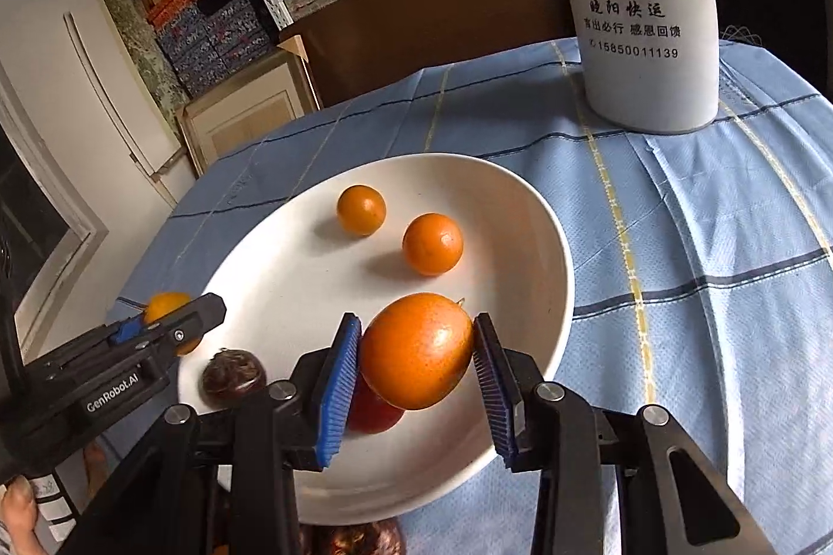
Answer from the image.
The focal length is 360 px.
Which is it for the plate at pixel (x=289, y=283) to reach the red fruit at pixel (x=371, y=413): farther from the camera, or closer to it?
closer
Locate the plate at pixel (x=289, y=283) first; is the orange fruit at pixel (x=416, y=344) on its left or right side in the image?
right
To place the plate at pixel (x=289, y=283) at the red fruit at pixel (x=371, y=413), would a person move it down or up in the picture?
down
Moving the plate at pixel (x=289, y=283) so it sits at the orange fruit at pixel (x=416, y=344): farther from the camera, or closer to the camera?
closer
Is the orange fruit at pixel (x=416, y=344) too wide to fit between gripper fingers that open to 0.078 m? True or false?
false
